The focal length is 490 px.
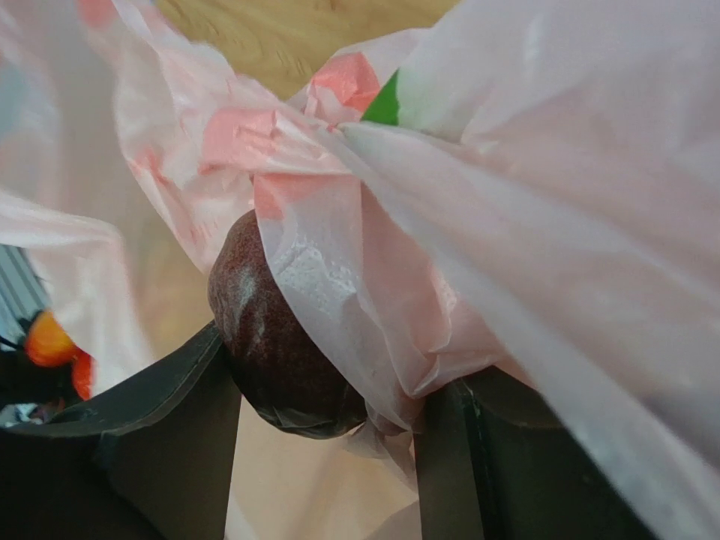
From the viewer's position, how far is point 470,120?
13.7 cm

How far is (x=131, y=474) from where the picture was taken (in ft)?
0.198

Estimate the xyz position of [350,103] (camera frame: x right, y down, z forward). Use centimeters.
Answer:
(-0.3, -5.0, 14.4)

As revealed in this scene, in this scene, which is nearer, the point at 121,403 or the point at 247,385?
the point at 121,403

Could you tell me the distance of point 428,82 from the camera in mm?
138

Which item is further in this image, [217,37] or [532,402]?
[217,37]

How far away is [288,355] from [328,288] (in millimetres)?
20

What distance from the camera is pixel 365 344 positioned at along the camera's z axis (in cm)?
9.5

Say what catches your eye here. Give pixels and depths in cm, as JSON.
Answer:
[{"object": "plum", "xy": [268, 337], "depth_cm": 10.5}]

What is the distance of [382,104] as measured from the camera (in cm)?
13.9

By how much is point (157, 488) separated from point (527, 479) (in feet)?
0.169

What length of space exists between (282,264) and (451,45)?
86mm

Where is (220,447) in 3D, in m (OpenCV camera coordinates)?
(-0.033, 0.041, 0.110)

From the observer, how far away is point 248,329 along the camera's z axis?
0.352 ft

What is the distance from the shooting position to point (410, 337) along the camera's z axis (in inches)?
3.85

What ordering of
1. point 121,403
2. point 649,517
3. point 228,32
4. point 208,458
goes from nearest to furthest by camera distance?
1. point 649,517
2. point 121,403
3. point 208,458
4. point 228,32

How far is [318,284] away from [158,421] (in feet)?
0.128

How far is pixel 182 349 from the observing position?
0.359 ft
